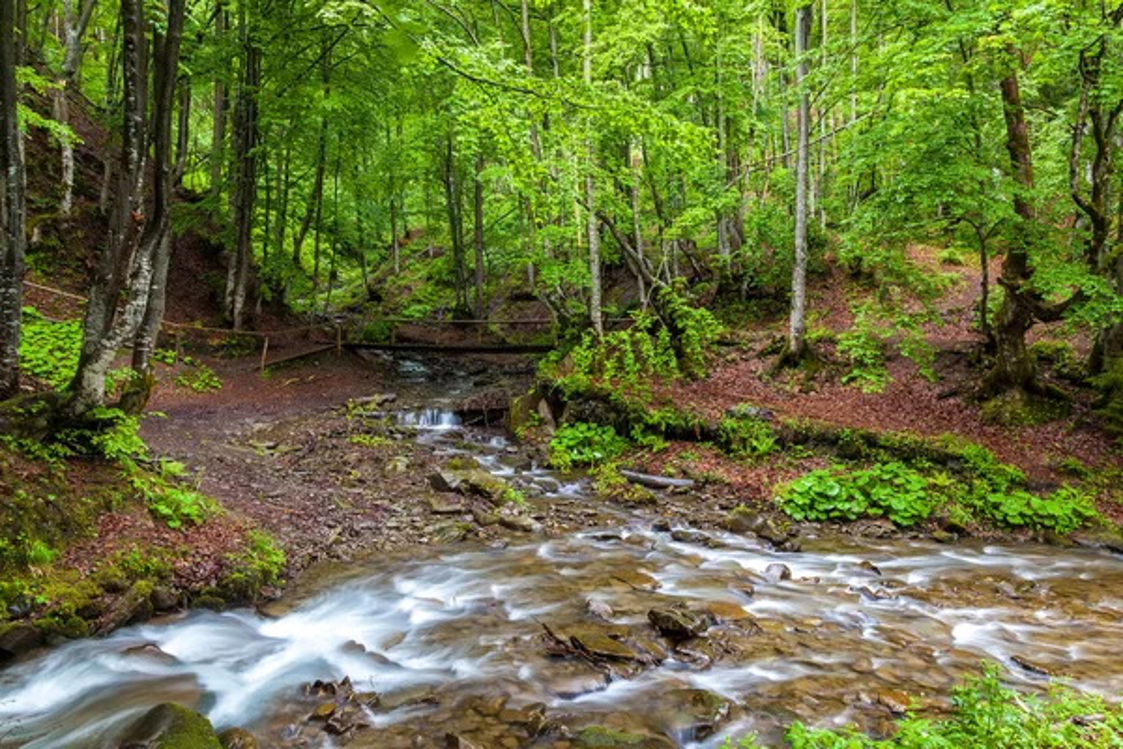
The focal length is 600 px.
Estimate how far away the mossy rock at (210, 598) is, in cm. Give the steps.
Endpoints: (192, 599), (226, 604)
True span ~ 32.0 cm
Apparent span = sqrt((226 - 192)**2 + (604 - 599)**2) = 34 px
Depth = focal length * true span / apparent span = 600 * 32.0 / 34 = 564.7 cm
